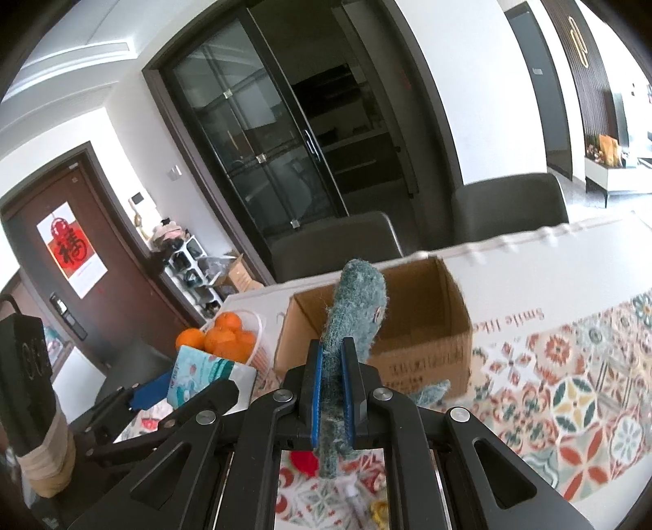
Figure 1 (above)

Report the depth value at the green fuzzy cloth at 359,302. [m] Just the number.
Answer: 0.13
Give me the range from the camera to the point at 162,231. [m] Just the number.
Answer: 1.62
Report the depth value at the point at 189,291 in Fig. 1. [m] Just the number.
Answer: 1.88
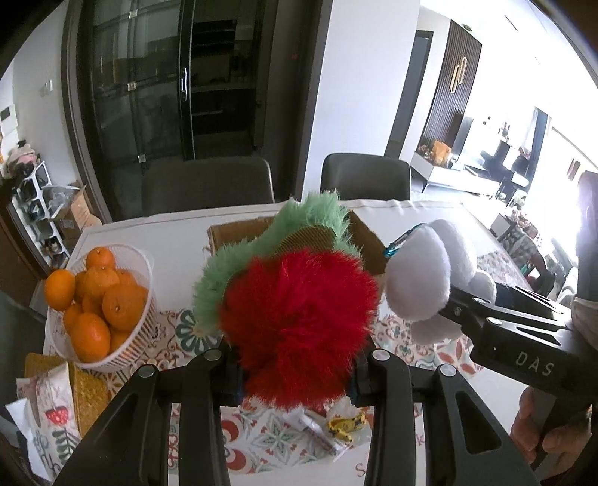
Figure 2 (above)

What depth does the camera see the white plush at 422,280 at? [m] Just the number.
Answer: 0.10
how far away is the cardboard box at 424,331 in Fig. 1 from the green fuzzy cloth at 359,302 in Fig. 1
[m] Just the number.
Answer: 0.32
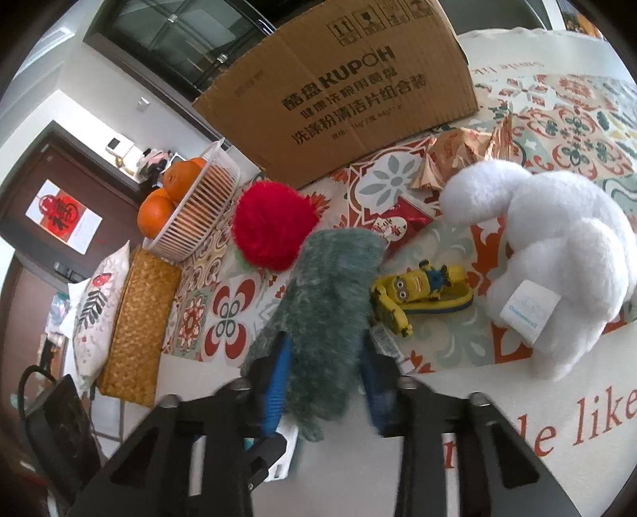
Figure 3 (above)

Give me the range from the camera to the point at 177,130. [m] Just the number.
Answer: 1.32
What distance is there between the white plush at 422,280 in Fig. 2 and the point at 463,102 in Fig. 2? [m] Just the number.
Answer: 3.39
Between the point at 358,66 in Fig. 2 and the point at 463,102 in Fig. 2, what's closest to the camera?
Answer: point at 358,66 in Fig. 2
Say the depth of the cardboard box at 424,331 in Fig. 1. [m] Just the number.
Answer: 0.41
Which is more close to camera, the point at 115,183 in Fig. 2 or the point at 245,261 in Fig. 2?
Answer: point at 245,261 in Fig. 2
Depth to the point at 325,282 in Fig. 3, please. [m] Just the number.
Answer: 0.12
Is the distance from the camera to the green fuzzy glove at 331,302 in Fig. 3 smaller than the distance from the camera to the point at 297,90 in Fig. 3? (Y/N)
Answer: Y
